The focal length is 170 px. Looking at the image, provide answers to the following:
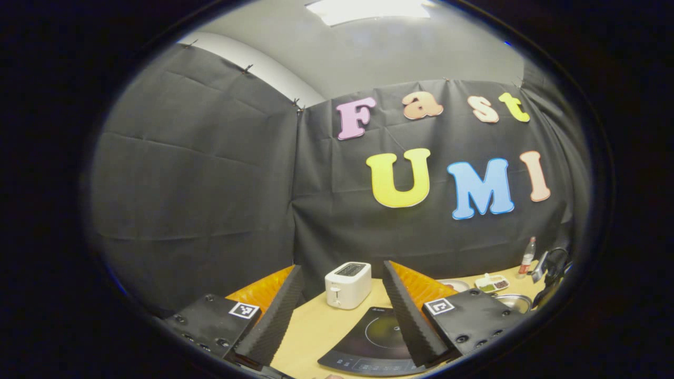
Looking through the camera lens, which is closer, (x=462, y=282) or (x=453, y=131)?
(x=462, y=282)

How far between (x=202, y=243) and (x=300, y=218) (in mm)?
607

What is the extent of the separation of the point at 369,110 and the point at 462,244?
107.7cm

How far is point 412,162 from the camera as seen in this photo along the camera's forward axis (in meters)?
0.808

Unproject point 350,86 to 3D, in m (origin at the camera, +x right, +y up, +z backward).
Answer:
(0.219, 1.955, -2.219)

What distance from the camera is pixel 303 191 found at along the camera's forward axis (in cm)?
103.6

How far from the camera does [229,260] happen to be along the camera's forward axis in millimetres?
585

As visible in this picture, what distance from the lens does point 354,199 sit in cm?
91.7

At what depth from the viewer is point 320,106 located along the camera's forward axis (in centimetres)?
122.3

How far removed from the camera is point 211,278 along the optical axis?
478mm

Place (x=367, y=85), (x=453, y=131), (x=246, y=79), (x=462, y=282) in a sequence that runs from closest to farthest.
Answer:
(x=462, y=282) → (x=453, y=131) → (x=246, y=79) → (x=367, y=85)

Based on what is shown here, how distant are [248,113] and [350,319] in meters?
1.288

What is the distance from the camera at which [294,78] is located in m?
1.915

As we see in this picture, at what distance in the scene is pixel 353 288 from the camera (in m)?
0.497

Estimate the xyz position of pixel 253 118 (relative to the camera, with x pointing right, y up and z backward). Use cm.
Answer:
(-51.9, 52.1, -86.4)

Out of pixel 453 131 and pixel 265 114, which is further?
pixel 265 114

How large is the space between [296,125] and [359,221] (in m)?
0.977

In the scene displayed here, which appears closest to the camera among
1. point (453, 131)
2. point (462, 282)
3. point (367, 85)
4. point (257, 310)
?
point (257, 310)

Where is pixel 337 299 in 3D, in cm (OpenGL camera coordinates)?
(0.3, -44.1, -49.7)

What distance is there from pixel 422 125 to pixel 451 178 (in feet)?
1.286

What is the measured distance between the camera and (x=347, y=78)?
2.060 metres

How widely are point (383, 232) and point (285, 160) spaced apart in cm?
78.1

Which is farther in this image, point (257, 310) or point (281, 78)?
point (281, 78)
